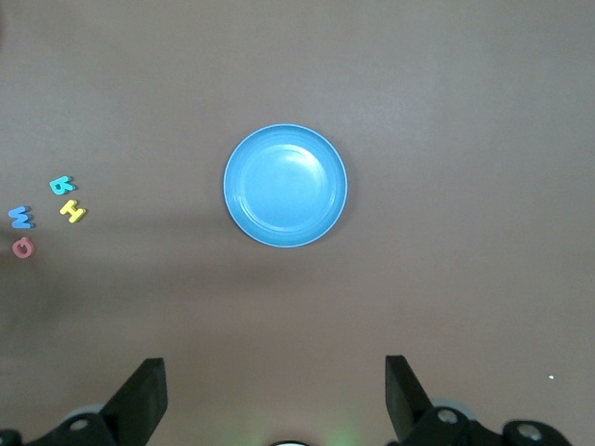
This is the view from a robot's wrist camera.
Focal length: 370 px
**Distance of pixel (376, 80) from the lens? Give it in millimeters.**
582mm

**How much distance separates the camera from pixel (520, 268)? Give it in millimeters.**
626mm

**Estimate the camera's range to pixel (436, 212). Give it in millimeters.**
614mm

